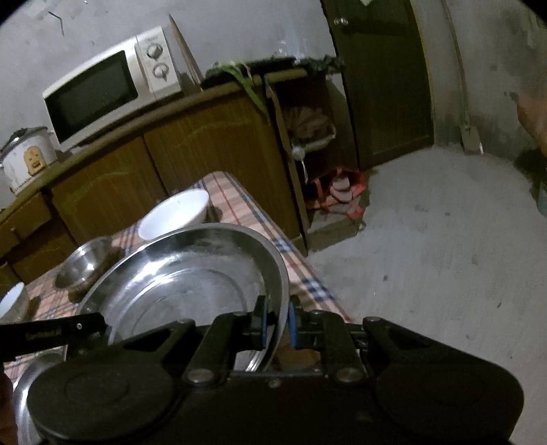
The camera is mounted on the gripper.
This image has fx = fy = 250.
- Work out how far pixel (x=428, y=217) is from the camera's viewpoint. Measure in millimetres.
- 1009 millimetres.
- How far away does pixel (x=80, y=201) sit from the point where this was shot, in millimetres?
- 617 millimetres.
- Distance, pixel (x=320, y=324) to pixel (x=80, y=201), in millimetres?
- 826 millimetres.
